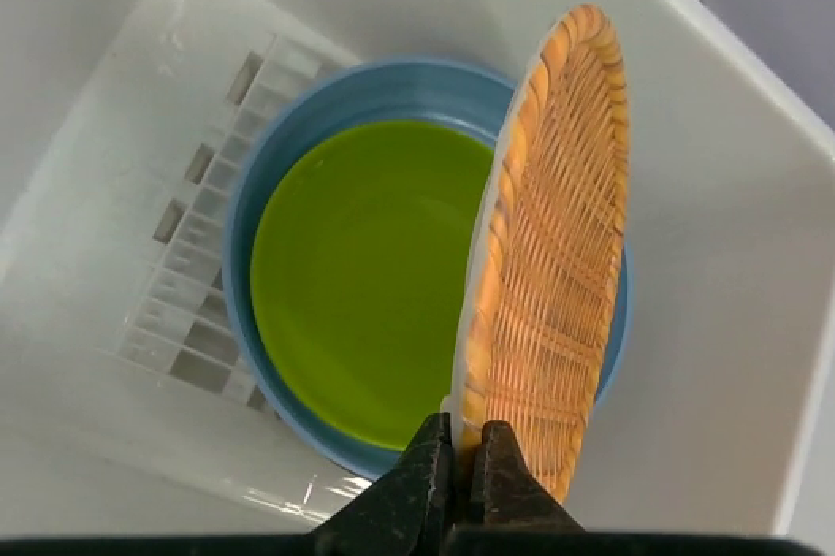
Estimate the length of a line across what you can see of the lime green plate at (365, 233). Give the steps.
Real size: about 13.4 cm
Edges: (331, 423), (387, 122)
Apparent size = sqrt((387 - 331)^2 + (423 - 122)^2) = 306 px
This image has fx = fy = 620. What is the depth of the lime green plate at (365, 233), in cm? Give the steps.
Depth = focal length * real size / apparent size = 620 * 13.4 / 306 = 27.2 cm
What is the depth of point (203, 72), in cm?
29.2
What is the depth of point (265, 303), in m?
0.252
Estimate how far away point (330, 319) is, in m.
0.263
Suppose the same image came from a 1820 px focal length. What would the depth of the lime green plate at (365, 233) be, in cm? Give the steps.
Depth = focal length * real size / apparent size = 1820 * 13.4 / 306 = 79.7 cm
